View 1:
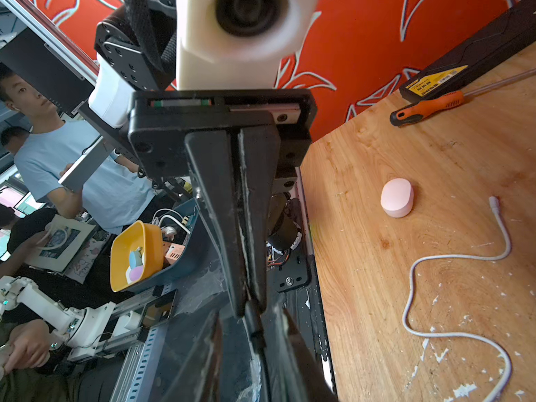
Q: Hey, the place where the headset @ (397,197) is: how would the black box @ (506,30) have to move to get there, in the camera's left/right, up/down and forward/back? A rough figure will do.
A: left 224 millimeters; down 271 millimeters; back 50 millimeters
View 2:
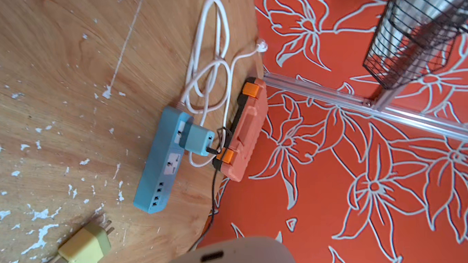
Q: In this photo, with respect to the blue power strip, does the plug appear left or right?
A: left
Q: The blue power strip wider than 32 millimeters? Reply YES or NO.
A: YES
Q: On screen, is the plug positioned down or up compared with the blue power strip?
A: down
